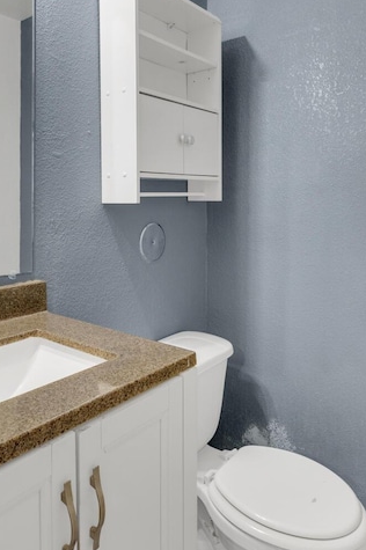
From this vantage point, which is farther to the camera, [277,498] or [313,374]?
[313,374]

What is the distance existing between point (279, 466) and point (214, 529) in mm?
310

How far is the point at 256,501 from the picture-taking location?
1.42 meters

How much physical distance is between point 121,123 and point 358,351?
1138mm

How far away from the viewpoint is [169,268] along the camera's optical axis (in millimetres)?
1889

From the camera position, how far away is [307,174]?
179 cm

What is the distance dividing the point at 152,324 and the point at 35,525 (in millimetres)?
1093

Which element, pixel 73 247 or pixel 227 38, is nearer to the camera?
pixel 73 247

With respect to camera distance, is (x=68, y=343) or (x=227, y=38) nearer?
(x=68, y=343)

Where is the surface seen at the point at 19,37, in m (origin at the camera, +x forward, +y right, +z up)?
(1.20, -0.45, 0.66)

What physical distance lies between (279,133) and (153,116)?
579 millimetres

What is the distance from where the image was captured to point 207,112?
1.74 m

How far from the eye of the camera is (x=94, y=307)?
5.15ft

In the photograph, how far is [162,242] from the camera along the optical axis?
183 centimetres

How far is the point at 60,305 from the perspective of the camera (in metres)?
1.45

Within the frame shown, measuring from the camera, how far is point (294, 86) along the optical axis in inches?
69.7

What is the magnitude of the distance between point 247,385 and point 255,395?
5 cm

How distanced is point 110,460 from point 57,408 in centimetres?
17

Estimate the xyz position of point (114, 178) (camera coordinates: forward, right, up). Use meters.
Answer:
(1.49, -0.22, 0.31)

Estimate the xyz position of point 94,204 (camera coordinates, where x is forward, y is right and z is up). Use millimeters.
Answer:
(1515, -293, 236)

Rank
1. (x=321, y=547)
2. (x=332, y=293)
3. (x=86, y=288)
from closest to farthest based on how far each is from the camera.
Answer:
(x=321, y=547) < (x=86, y=288) < (x=332, y=293)

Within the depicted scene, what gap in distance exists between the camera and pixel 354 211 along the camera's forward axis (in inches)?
67.8

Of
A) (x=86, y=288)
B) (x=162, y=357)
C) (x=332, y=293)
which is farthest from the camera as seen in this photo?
(x=332, y=293)
